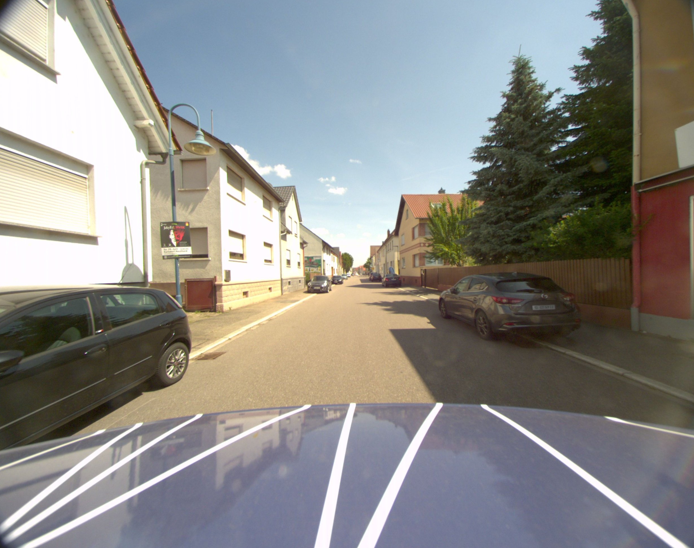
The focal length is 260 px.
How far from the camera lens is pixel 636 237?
5.35m

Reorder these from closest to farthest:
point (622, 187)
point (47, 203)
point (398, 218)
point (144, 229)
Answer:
1. point (47, 203)
2. point (144, 229)
3. point (622, 187)
4. point (398, 218)

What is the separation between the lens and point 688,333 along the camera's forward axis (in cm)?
457

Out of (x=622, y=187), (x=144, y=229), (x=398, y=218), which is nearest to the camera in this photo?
(x=144, y=229)

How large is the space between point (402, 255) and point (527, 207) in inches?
850

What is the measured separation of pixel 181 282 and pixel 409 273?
22.4 m

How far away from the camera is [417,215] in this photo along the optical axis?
2398 cm

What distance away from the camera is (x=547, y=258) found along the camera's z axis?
26.3ft

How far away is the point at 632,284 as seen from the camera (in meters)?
5.60

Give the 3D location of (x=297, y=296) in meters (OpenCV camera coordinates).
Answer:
(-3.58, 1.63, 18.68)

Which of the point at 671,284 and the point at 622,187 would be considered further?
the point at 622,187

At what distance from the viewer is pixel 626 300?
5.65m

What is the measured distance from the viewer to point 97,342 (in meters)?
2.90

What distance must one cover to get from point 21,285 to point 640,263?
1168cm

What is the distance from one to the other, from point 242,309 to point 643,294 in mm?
13182

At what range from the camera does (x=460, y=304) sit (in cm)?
671

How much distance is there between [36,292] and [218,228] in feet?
21.0

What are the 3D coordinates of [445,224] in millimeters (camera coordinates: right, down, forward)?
(6411, -3226, 16382)

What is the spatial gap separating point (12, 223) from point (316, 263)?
39064 mm

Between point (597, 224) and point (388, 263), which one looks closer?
point (597, 224)

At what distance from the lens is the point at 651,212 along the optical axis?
17.0ft

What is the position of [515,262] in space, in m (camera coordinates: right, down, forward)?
(6.40, -0.44, 9.55)

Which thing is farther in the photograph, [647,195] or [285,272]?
[285,272]
